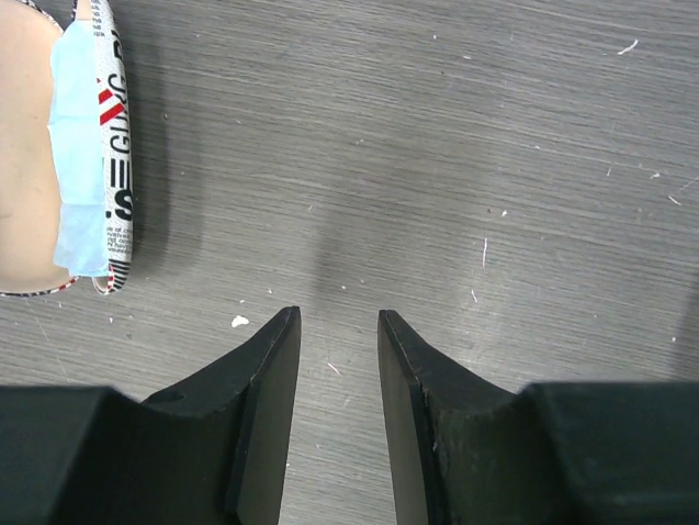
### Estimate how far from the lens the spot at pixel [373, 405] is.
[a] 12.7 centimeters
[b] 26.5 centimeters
[b] 26.5 centimeters

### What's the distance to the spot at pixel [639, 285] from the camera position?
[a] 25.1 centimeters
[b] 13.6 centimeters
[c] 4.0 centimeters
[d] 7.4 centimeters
[a] 25.1 centimeters

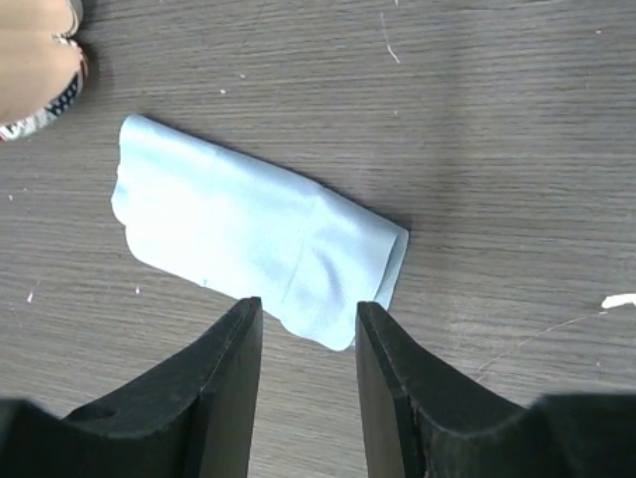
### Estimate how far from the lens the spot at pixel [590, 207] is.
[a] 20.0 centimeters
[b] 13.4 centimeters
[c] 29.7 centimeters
[a] 20.0 centimeters

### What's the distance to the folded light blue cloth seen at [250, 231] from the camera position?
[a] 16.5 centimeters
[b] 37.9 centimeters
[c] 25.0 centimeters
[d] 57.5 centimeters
[c] 25.0 centimeters

